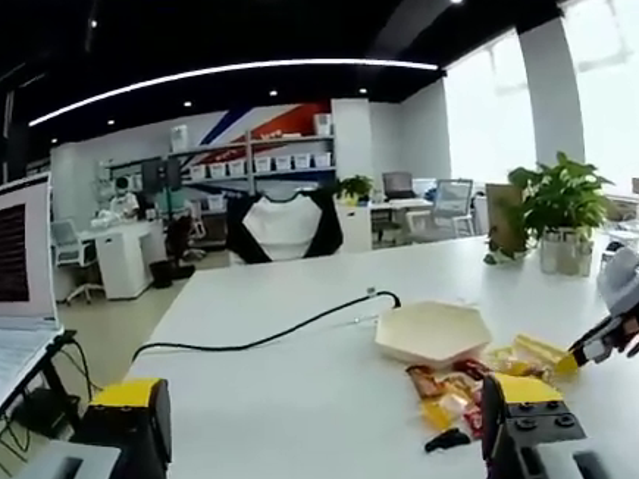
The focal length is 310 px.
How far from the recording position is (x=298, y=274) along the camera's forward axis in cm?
98.0

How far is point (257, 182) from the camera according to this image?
4.913 meters

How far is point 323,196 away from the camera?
51.43 inches

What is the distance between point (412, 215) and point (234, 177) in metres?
3.094

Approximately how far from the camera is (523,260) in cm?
87.5

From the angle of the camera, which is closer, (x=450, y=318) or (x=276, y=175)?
(x=450, y=318)

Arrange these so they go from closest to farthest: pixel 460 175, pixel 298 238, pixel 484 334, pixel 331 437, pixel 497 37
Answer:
pixel 331 437 → pixel 484 334 → pixel 298 238 → pixel 497 37 → pixel 460 175

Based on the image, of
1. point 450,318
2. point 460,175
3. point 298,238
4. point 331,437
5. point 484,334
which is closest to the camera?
point 331,437

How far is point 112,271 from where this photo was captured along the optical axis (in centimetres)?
277.0

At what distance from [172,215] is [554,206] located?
3849 mm

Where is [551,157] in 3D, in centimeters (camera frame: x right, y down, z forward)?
(210.8, -75.8, 216.3)

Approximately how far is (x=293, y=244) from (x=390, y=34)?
313.1cm

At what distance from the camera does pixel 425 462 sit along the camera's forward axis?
0.251 meters

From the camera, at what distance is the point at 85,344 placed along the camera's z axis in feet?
6.092

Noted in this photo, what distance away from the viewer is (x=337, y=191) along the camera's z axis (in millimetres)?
3480

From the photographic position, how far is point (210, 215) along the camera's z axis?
486.5cm

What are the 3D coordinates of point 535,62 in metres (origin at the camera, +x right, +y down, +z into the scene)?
(2.032, -1.700, 2.035)

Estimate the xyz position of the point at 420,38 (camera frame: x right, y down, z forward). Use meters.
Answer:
(1.215, -2.454, 3.046)

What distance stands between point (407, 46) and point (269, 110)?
2628 mm

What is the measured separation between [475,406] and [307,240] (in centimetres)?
98.6

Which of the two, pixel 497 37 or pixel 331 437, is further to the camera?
pixel 497 37

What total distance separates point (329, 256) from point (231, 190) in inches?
160.58

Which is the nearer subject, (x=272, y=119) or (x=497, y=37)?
(x=497, y=37)
